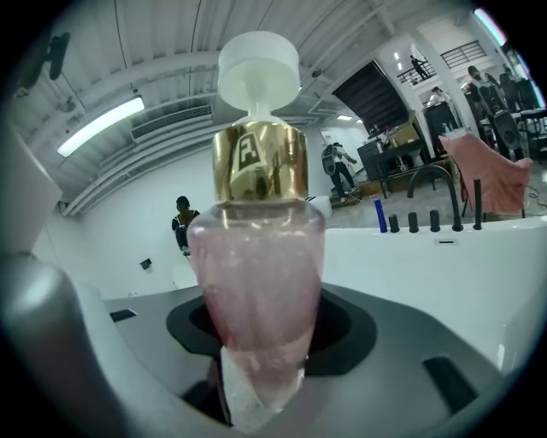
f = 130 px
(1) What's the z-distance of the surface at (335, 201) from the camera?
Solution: About 3.15 metres.
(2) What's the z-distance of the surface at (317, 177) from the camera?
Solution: About 3.63 metres.
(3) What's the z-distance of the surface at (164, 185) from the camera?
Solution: About 1.94 metres.
